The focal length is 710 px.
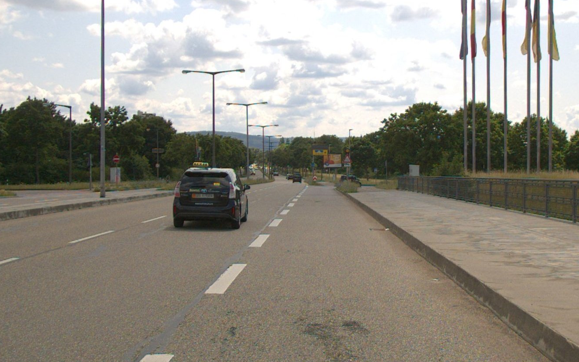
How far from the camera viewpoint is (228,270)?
1056cm

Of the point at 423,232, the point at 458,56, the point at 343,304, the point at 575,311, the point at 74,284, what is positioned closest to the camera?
the point at 575,311

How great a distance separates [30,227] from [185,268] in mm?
8079

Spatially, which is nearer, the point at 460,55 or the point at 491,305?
the point at 491,305

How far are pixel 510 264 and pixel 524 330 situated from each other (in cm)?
304

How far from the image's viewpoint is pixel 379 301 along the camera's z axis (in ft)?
26.7

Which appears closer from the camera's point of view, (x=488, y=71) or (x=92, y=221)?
(x=92, y=221)

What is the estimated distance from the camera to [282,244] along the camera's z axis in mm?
14504

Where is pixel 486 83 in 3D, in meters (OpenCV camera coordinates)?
(18.34, -8.65, 64.84)

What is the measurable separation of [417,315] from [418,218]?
40.0 feet

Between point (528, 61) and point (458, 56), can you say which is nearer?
point (528, 61)

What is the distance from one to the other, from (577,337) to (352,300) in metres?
3.06

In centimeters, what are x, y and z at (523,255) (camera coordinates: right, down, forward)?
(360, 109, 1074)

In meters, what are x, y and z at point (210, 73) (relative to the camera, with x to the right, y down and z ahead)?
(-7.06, -9.15, 63.63)

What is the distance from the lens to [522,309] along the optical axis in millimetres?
7113

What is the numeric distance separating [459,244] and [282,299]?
5168mm

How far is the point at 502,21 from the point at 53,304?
70.6 metres

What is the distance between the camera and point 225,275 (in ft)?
33.1

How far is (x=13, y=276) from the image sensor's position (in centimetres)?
980

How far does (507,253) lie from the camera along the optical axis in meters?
11.0

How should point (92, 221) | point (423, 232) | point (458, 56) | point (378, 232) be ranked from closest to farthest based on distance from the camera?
point (423, 232), point (378, 232), point (92, 221), point (458, 56)

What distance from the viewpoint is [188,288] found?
29.2 ft

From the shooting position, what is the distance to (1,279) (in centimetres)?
943
